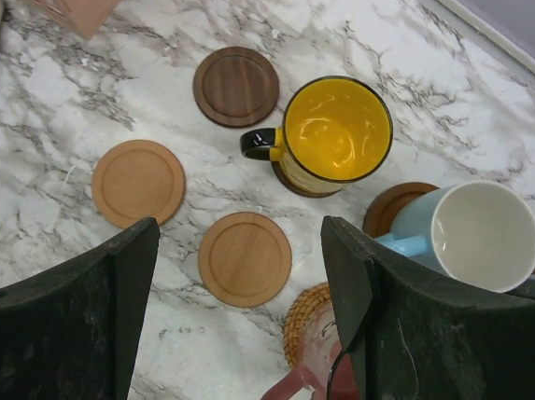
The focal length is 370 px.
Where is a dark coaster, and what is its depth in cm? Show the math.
Position in the image: (234, 83)
Edge pixels: (193, 87), (278, 87)
Span in pixels = 278 - 193 = 85 px
Real span ≈ 8.8 cm
Depth = focal length * real span / span in pixels = 370 * 8.8 / 85 = 38.3 cm
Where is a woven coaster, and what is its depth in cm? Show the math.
Position in the image: (316, 296)
Edge pixels: (284, 350), (321, 283)
Span in pixels = sqrt((321 - 284)^2 + (350 - 283)^2) = 77 px
Real span ≈ 7.1 cm
Depth = focal length * real span / span in pixels = 370 * 7.1 / 77 = 34.1 cm
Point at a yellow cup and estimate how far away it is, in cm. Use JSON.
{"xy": [332, 141], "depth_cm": 36.9}
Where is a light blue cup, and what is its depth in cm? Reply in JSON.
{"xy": [471, 231], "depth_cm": 32.1}
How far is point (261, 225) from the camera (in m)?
0.36
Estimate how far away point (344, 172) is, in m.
0.36
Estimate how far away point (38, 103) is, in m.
0.37
